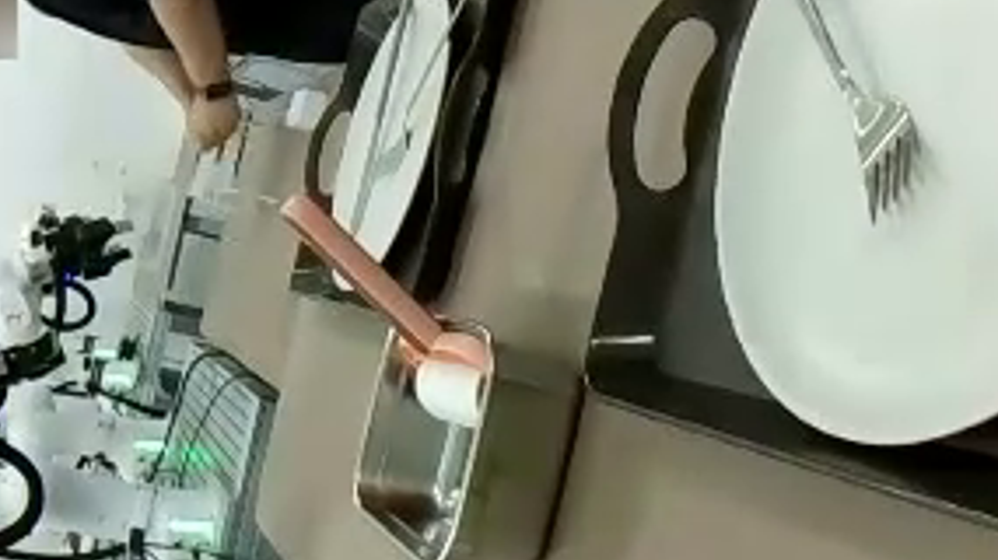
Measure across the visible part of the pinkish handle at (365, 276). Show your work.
True size ~ 10.8 cm
Endpoints: (290, 201), (434, 344)
Apparent size = sqrt((434 - 290)**2 + (344 - 201)**2) = 203 px
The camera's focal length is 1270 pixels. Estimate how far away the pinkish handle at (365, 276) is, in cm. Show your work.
Depth = focal length * true size / apparent size = 1270 * 10.8 / 203 = 67.6 cm
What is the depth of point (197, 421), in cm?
261.4
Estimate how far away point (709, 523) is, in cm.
51.6
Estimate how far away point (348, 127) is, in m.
1.21
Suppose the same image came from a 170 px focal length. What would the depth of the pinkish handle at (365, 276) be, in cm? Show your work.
Depth = focal length * true size / apparent size = 170 * 10.8 / 203 = 9.0 cm
